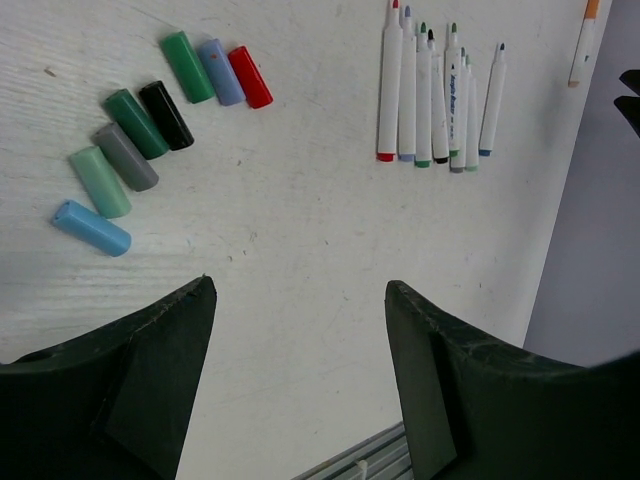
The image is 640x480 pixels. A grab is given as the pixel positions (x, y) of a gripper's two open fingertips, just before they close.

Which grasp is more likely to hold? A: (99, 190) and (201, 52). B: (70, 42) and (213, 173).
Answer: B

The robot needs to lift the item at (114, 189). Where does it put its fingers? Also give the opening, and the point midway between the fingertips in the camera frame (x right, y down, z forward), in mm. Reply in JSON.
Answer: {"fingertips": [[57, 121], [170, 193]], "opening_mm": 55, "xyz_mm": [-86, -37, 175]}

